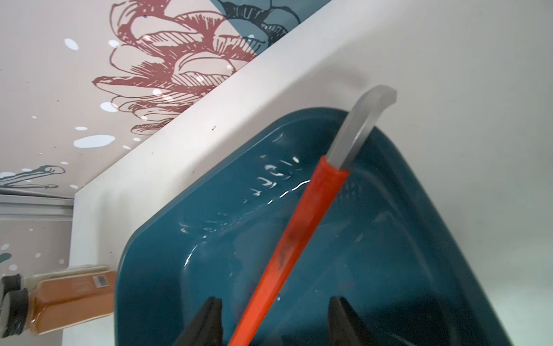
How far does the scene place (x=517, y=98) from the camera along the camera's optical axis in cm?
12.5

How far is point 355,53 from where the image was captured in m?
0.18

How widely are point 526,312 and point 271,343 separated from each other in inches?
5.69

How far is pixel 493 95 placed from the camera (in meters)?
0.13

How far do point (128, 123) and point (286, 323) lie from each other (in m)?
0.32

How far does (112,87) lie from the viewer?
0.893 feet

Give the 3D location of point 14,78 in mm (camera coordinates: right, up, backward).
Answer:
(-272, 91, -236)

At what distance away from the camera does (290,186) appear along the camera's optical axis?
7.00 inches

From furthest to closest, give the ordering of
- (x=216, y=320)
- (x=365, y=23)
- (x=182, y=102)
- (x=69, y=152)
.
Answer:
(x=69, y=152) > (x=182, y=102) > (x=365, y=23) > (x=216, y=320)

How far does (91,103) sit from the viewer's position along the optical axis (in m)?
0.28

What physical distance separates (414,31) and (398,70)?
2.7 centimetres

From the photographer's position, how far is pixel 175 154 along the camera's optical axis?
0.30 meters

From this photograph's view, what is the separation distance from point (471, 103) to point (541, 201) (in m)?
0.06

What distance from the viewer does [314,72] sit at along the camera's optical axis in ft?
0.65

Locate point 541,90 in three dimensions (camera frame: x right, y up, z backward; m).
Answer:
(0.134, 0.039, -0.121)

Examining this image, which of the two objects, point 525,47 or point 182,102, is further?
point 182,102

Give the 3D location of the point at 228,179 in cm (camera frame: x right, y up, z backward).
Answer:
(-3.4, -0.4, -16.0)

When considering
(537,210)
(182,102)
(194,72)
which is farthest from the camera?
(182,102)

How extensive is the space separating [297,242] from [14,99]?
1.162 feet

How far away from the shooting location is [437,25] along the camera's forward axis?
0.15 metres

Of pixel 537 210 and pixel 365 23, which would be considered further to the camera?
pixel 365 23

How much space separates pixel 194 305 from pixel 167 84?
0.23 metres

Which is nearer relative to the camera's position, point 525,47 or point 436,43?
point 525,47
